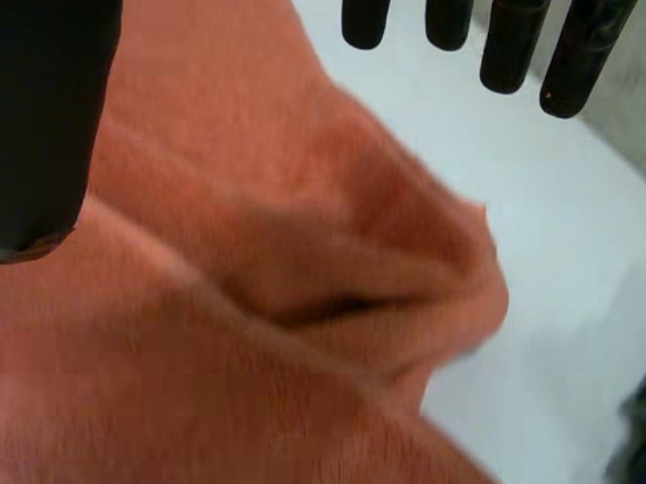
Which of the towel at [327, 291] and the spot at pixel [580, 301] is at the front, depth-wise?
towel at [327, 291]

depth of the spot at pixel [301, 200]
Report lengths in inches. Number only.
11.6

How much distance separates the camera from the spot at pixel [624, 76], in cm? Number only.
56.2

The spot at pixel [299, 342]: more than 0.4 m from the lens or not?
no

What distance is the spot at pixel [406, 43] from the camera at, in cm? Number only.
50.1

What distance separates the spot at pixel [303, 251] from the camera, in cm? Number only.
26.1

